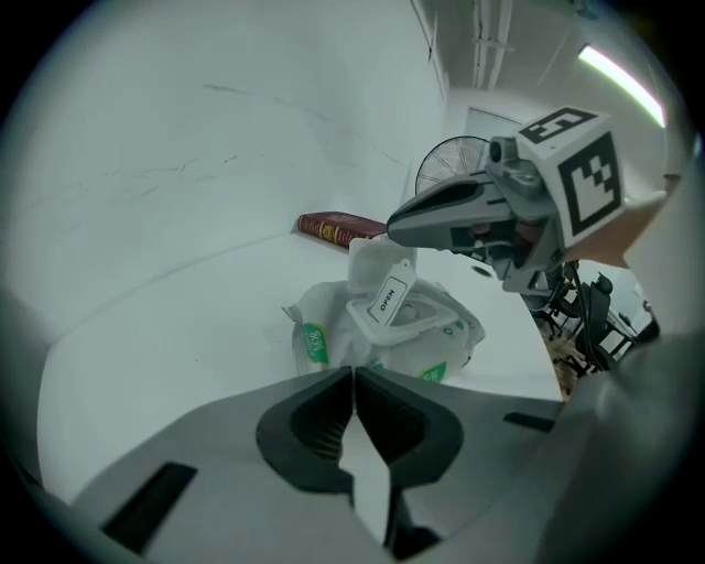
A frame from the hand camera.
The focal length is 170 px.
What is the direct line distance between point <224, 296> and the wet wipes pack at pixel <332, 336>? (in millimetres) Digits only.
Answer: 174
What is the direct line distance between point <293, 236> and point <419, 231>? (in millimetres) Digits only.
Answer: 354
What is the direct line distance between point <202, 318> and point <503, 336>? (in millimetres) Digits only.
Answer: 425
What is the direct line distance between point <414, 186> and point <311, 295>? (in millimetres) Digits only.
Answer: 1624
